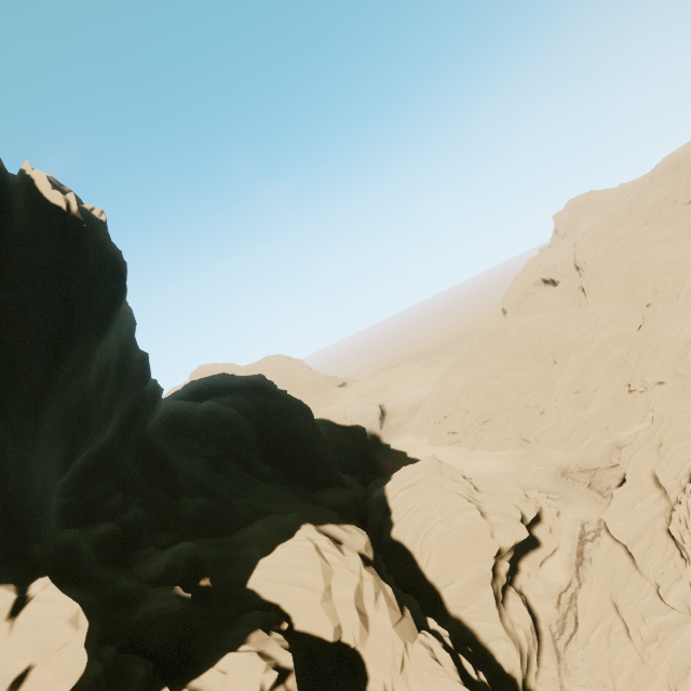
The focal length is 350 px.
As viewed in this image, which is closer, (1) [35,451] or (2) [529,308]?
(1) [35,451]

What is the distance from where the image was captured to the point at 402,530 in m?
28.5

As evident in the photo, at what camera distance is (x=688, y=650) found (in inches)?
716

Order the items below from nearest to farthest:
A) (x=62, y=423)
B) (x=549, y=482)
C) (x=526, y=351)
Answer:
(x=62, y=423) < (x=549, y=482) < (x=526, y=351)

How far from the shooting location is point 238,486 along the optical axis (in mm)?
26359

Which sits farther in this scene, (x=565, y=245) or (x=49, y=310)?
(x=565, y=245)

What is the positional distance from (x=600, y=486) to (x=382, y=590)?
99.9 feet

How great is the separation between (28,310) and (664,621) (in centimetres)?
3621

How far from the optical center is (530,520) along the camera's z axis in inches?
1198

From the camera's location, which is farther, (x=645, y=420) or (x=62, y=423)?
(x=645, y=420)

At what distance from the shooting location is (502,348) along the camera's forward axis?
5509 cm

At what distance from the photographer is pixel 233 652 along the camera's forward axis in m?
12.4

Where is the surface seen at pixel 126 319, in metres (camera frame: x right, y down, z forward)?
(-14.68, -1.78, 23.20)

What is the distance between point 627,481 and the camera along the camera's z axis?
1023 inches

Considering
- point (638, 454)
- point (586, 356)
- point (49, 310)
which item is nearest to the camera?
point (49, 310)

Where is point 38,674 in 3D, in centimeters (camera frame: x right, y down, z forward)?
(-769, 823, 865)

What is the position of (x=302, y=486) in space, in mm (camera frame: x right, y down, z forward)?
(-4282, 14146, 34688)

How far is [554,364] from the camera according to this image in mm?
49188

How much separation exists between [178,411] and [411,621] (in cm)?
2561

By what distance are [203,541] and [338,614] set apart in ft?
26.9

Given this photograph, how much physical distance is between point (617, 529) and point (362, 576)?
18.1 m

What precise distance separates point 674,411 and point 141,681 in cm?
3333

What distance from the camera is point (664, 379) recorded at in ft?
127
